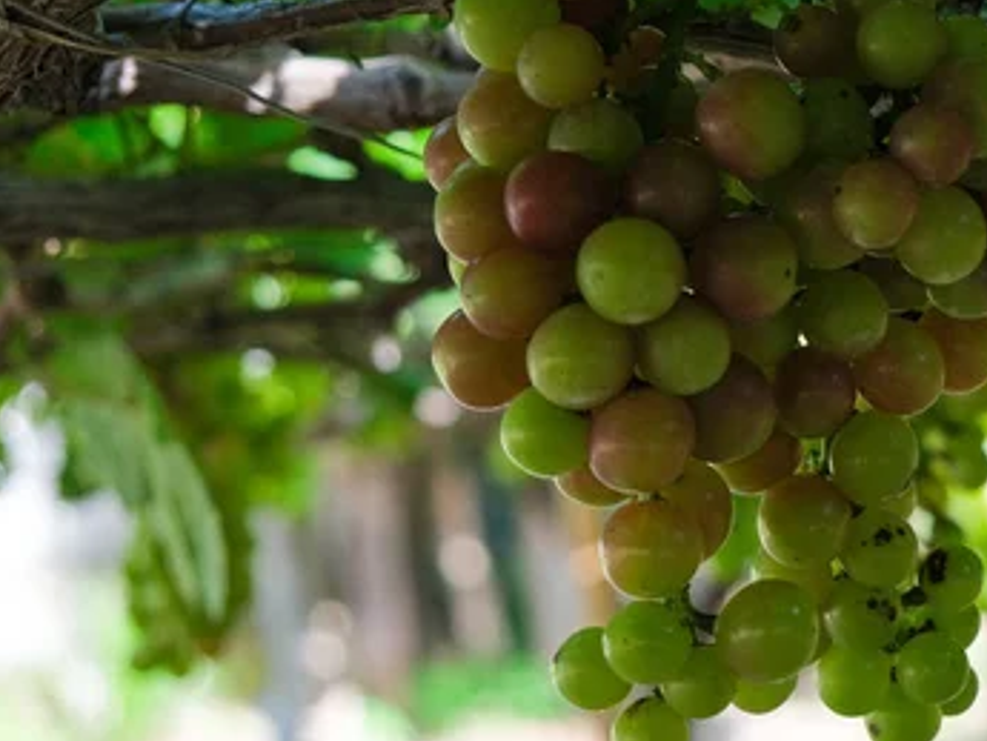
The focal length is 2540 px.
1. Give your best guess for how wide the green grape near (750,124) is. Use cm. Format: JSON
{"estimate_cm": 2.4}
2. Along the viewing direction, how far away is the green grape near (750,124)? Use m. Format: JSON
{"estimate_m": 0.534}
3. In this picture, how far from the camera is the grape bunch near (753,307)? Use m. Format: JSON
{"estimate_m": 0.536}
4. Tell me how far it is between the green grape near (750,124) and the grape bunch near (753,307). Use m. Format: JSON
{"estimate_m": 0.039}
